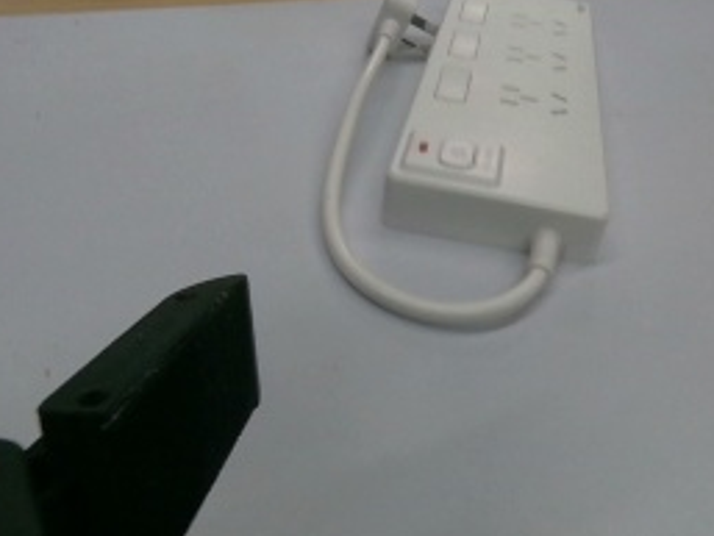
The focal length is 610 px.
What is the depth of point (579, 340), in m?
0.21
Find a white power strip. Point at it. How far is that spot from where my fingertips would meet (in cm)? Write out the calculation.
Where the fingertips would meet: at (493, 306), depth ≈ 11.4 cm
White power strip: at (495, 173), depth ≈ 23.3 cm
Ahead = object depth - fingertip depth = 23.3 - 11.4 = 11.9 cm
Right of the fingertips ≈ 1.1 cm
Down from the fingertips ≈ -4.4 cm
Distance = sqrt(ahead^2 + right^2 + down^2) = sqrt(11.9^2 + 1.1^2 + (-4.4)^2) = 12.7 cm
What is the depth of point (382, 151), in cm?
27.7
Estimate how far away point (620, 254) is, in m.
0.25
